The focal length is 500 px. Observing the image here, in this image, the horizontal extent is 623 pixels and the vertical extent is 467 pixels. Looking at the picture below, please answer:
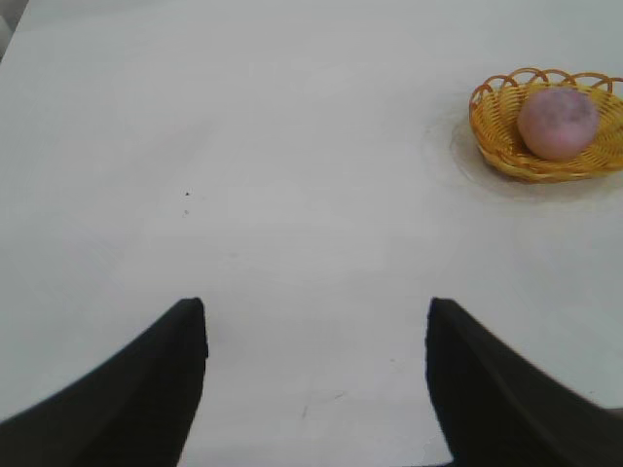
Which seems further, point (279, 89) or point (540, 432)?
point (279, 89)

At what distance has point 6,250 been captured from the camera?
1.312 feet

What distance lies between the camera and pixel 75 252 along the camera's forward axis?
1.309 feet

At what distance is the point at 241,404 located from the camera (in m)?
0.33

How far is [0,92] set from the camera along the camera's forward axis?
19.74 inches

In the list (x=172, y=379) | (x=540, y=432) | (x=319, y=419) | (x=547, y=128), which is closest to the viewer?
(x=540, y=432)

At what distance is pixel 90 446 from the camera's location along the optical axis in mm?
64

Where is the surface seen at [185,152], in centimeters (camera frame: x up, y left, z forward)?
(6.3, 12.1, 46.0)

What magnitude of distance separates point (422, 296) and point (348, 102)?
218 mm

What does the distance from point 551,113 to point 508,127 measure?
0.05 meters

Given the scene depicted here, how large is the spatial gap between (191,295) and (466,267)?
8.38 inches

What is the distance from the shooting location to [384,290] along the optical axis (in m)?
0.38

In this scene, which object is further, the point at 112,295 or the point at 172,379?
the point at 112,295

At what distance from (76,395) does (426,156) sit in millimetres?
415

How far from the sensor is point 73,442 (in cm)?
6.5

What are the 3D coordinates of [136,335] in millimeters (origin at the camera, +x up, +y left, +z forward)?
(-82, 129, 361)

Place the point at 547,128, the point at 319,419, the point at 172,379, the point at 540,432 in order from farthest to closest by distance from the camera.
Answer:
1. the point at 547,128
2. the point at 319,419
3. the point at 172,379
4. the point at 540,432

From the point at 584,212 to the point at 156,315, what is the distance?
355 mm

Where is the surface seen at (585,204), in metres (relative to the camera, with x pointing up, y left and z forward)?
(0.013, -0.228, 0.430)

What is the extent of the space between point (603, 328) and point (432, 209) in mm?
152

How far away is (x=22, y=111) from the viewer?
1.602 ft

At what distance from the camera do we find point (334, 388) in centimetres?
34.0

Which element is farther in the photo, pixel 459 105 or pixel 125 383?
pixel 459 105
